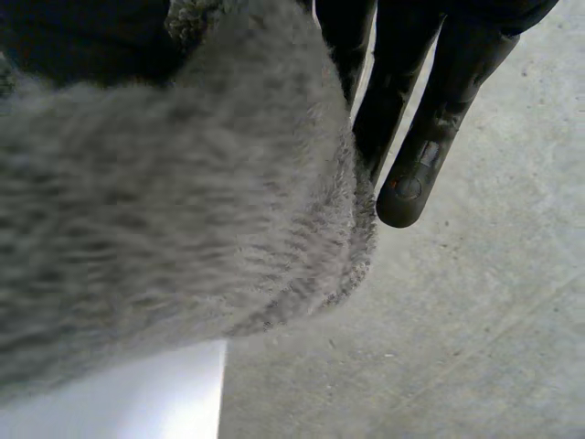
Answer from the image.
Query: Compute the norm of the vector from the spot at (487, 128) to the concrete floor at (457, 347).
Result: 396 millimetres
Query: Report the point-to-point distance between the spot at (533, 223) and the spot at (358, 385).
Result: 413 millimetres
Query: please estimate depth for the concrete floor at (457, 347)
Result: 655 millimetres
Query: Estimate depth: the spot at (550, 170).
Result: 530 millimetres
